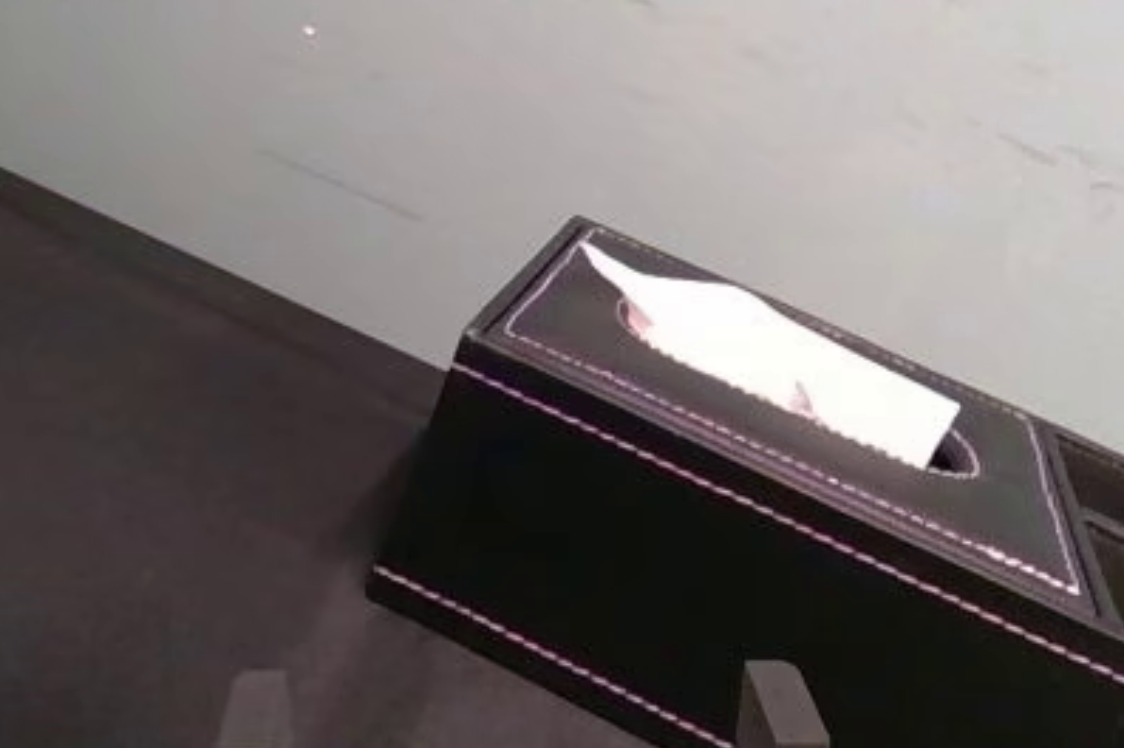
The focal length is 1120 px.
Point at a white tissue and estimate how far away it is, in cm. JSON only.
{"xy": [712, 327], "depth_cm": 33.8}
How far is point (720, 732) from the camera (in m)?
0.313
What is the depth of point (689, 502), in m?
0.289
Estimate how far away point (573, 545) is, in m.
0.307
